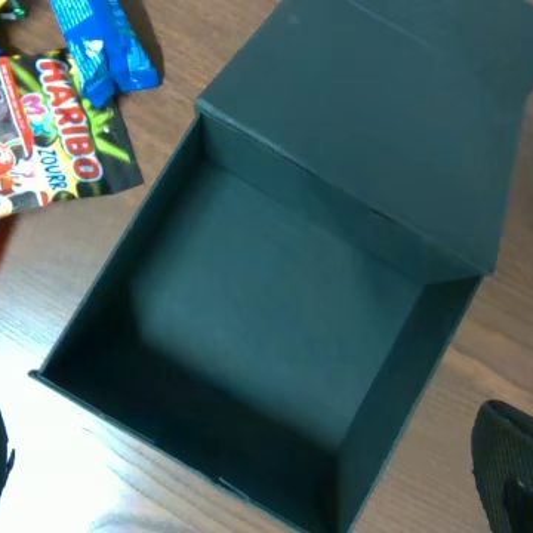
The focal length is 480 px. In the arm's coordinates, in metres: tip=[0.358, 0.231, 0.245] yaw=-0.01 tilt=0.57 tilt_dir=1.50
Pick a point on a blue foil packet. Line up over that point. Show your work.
Blue foil packet: pixel (107, 51)
Where the gripper would land: (219, 362)
Offset right in the image ≈ -0.080 m
Offset up in the image ≈ 0.215 m
Image right, in the arm's axes = (cos(yaw), sin(yaw)) = (cos(-0.01), sin(-0.01)) = (1.000, -0.010)
Image up, in the arm's axes = (-sin(yaw), cos(yaw)) = (0.010, 1.000)
Move = offset right × image right + offset up × image up = -0.080 × (1.000, -0.010) + 0.215 × (0.010, 1.000) = (-0.078, 0.216) m
New position = tip + move = (0.358, 0.231) + (-0.078, 0.216) = (0.280, 0.447) m
Length of the move = √((-0.078)² + 0.216²) = 0.230 m
Lined up to begin with (within 0.02 m)? 0.230 ≥ 0.02, so no
